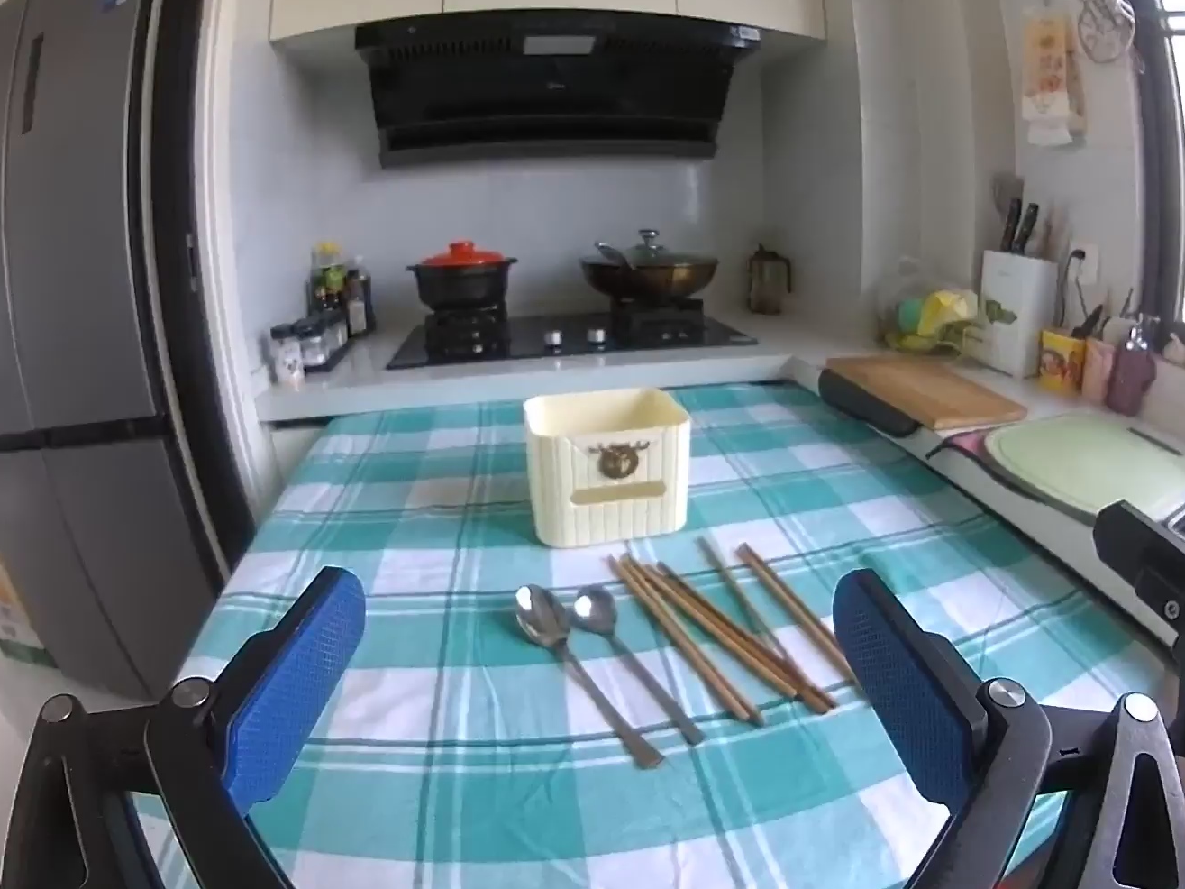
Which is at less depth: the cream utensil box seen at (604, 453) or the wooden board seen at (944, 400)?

The cream utensil box

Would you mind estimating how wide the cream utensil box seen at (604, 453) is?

158 mm

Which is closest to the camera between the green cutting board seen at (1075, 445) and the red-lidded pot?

The green cutting board

